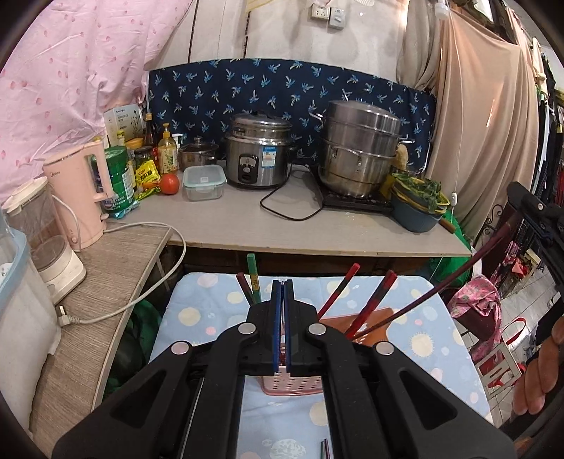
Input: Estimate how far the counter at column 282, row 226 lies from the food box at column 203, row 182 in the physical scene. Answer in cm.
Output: ~29.5 centimetres
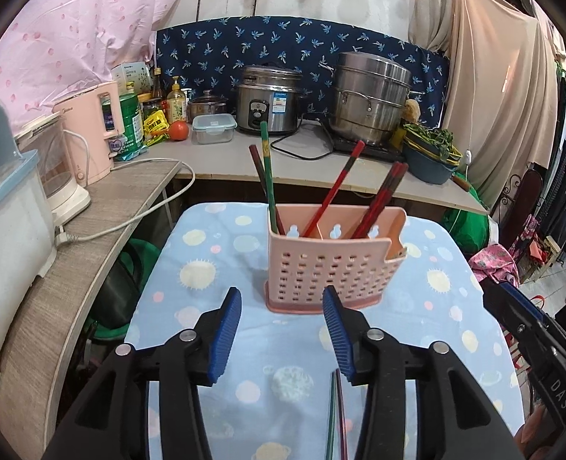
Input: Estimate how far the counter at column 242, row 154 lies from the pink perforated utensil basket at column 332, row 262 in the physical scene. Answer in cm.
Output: ~50.4 centimetres
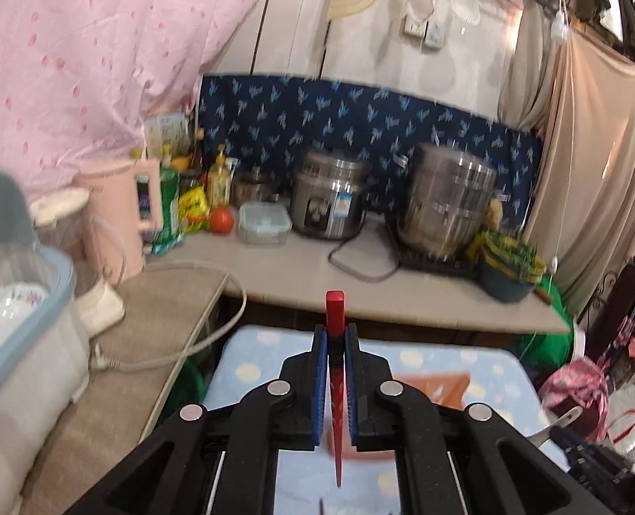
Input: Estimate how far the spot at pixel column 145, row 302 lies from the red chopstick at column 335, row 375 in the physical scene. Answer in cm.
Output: ~51.0 centimetres
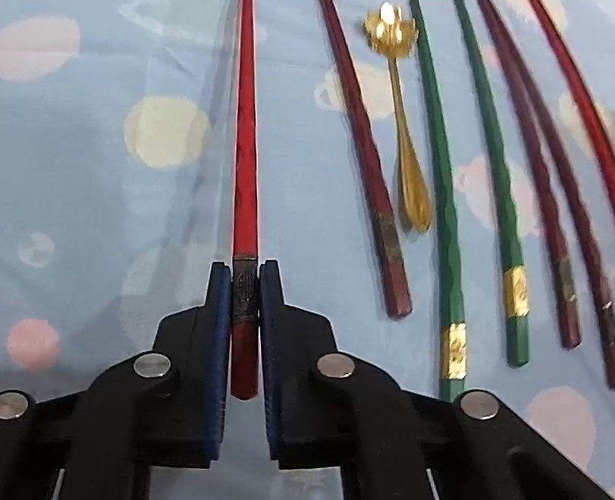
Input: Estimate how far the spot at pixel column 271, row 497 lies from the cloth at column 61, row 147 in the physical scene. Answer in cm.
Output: ~14.9 centimetres
